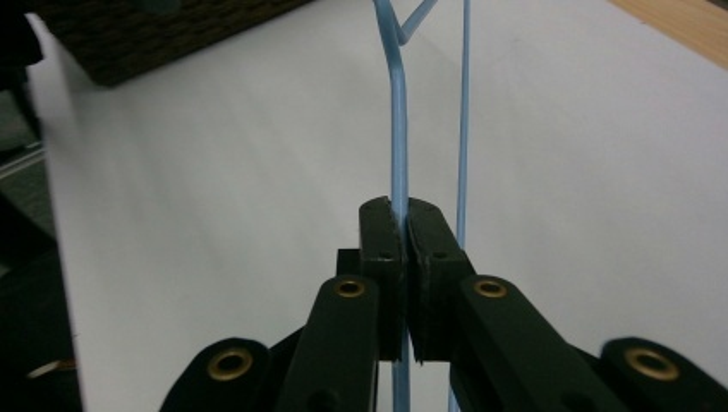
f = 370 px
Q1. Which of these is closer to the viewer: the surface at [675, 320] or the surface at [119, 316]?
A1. The surface at [675, 320] is the nearer one.

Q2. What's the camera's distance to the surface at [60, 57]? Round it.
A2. About 0.38 m.

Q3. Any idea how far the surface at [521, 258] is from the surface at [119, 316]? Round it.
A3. approx 0.26 m

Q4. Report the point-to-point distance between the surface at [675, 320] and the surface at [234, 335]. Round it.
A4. Approximately 0.25 m.

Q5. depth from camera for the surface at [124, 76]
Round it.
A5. The surface at [124, 76] sits about 0.35 m away.

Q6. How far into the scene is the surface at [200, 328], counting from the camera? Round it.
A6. It's roughly 0.23 m from the lens.

